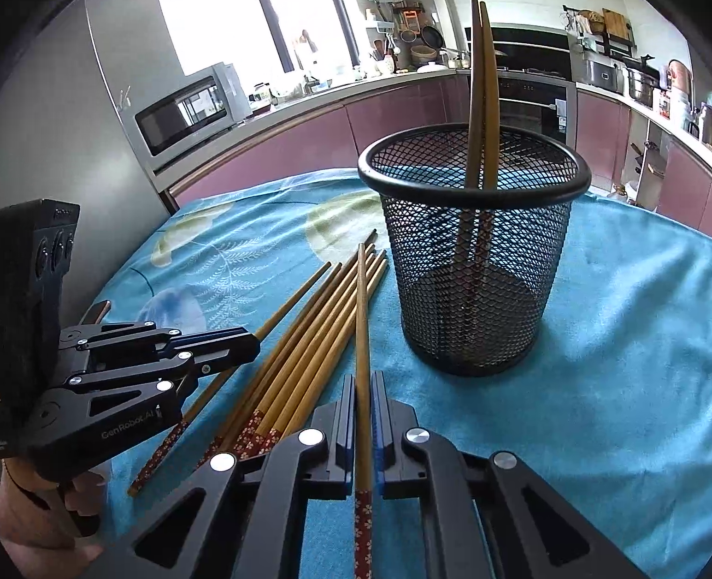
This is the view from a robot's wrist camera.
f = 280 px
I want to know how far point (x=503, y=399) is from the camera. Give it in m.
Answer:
~0.115 m
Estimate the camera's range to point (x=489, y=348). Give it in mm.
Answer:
~115 mm
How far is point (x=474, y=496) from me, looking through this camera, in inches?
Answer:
~2.3 in
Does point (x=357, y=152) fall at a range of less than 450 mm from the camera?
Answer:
no
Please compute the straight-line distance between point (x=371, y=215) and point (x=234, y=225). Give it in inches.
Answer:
~7.0 in
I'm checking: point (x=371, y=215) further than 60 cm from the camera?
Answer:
no
